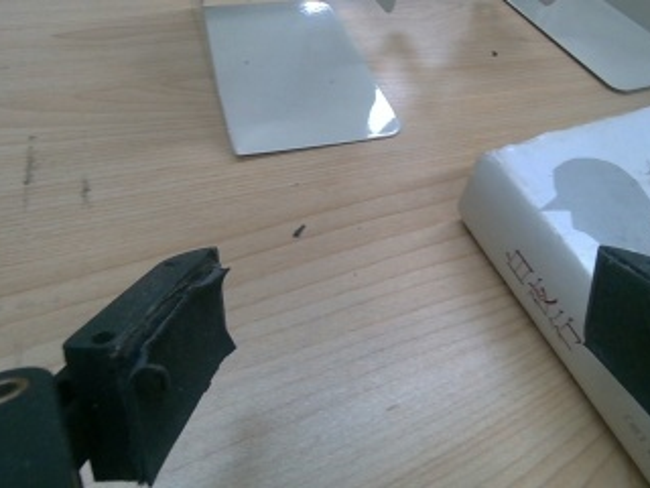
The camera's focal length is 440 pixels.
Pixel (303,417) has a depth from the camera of 14.0 cm.
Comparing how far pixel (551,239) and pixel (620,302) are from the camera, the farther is pixel (551,239).
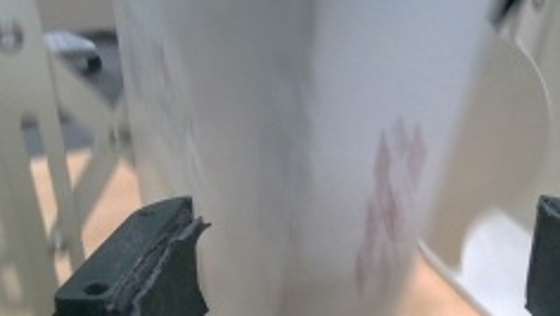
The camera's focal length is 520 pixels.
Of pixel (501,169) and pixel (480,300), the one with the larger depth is pixel (480,300).
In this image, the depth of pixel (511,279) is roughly 31.1 cm.
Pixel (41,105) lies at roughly 20.9 cm from the camera.
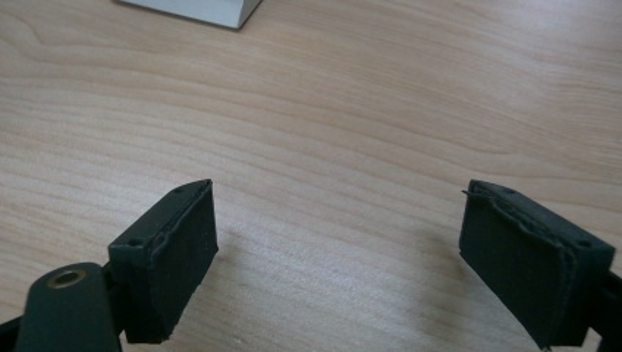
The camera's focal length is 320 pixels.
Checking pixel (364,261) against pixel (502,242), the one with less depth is pixel (502,242).
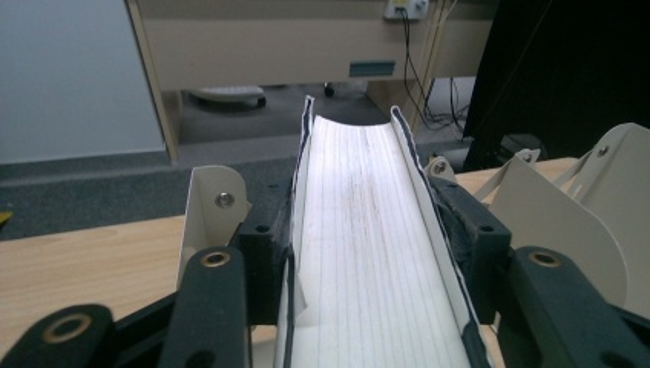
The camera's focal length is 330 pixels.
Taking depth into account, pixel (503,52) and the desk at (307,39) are 78.1 cm apart.
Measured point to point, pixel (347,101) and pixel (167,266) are 192.5 cm apart.
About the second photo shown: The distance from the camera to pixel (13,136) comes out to 20.9 cm.
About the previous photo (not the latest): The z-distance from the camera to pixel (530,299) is 6.7 cm.
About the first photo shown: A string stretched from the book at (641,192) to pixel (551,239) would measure 4.4 cm.
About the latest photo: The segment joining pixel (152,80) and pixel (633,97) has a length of 165.1 cm.
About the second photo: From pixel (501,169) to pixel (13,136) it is 21.9 cm.
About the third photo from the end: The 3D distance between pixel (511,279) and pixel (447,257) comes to 5.3 cm.
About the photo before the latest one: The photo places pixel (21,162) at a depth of 12.5 cm.
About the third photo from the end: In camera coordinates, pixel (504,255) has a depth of 32.9 cm.
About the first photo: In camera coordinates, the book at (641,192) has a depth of 14.9 cm.
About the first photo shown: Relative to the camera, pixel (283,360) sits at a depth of 15.0 cm.
